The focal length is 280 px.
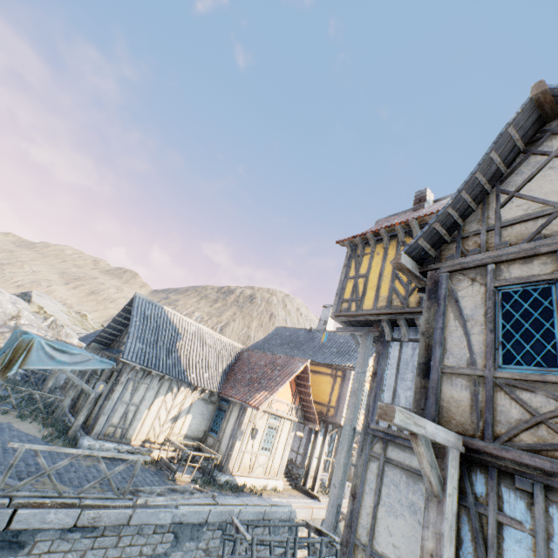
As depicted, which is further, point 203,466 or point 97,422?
point 203,466

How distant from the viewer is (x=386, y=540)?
5.91m

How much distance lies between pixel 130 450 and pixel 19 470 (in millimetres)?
4339

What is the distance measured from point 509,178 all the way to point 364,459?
7023 mm

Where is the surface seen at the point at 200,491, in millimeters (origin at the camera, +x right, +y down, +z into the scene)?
(-2882, 7841, 10305)

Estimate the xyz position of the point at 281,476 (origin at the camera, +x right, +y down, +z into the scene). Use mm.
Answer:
(115, 10407, 14703)

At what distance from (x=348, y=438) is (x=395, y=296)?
4.24 metres

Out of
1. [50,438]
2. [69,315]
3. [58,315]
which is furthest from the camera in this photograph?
[69,315]

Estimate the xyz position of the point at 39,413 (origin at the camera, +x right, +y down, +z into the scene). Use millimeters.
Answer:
(-10723, 6035, 12500)

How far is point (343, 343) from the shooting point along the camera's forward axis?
1939 cm

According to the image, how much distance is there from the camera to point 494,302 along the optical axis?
4.39m

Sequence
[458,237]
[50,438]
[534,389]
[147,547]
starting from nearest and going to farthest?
1. [534,389]
2. [458,237]
3. [147,547]
4. [50,438]

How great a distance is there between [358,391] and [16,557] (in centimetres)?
885

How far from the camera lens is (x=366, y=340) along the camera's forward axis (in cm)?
903

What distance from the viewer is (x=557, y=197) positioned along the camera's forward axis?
4414mm

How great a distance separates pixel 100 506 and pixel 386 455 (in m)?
7.40

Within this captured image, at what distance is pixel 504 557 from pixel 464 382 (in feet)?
6.32

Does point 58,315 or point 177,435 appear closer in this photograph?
point 177,435

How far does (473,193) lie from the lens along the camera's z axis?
535 centimetres

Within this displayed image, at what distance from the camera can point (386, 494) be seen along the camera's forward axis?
6324 millimetres

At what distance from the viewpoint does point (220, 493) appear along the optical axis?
11.0m

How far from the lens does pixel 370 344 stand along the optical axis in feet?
29.7

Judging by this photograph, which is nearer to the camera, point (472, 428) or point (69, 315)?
point (472, 428)
